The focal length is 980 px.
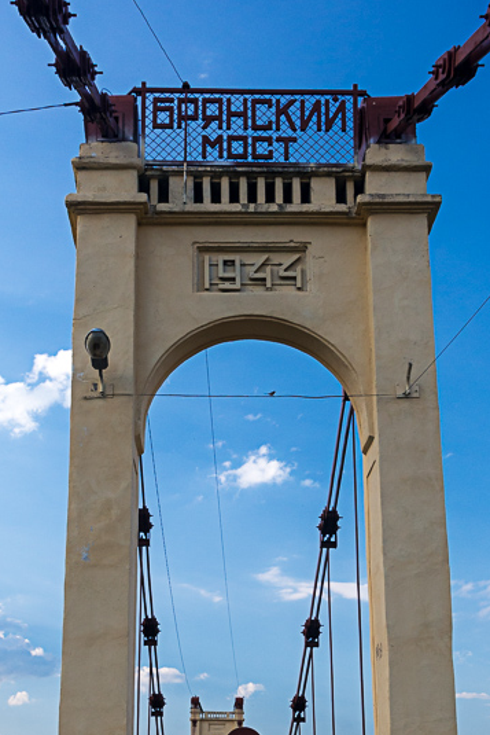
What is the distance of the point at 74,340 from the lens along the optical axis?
9.35 metres

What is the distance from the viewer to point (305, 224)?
33.1ft

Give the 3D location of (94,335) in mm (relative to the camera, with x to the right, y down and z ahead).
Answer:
(-1281, -266, 8358)

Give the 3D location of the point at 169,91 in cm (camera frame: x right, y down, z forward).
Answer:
(-78, -284, 1041)

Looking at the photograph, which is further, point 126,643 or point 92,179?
point 92,179

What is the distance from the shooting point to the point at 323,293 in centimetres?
986

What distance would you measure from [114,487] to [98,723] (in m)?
2.06

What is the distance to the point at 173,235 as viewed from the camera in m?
9.98

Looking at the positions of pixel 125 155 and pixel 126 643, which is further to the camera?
pixel 125 155

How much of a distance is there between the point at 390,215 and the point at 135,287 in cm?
260

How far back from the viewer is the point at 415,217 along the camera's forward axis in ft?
32.3

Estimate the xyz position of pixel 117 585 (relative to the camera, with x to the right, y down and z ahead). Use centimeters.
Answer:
(-112, 191, 850)

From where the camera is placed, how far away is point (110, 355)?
30.3ft

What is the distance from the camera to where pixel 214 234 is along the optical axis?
1000 cm

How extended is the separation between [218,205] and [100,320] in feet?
5.61

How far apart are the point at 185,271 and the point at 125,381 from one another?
138cm

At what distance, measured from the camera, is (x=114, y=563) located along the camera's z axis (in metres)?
8.56

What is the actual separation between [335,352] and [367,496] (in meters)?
1.44

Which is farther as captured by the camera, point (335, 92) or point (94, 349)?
point (335, 92)

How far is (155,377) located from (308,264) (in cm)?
190

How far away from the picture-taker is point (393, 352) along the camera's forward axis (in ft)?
30.9
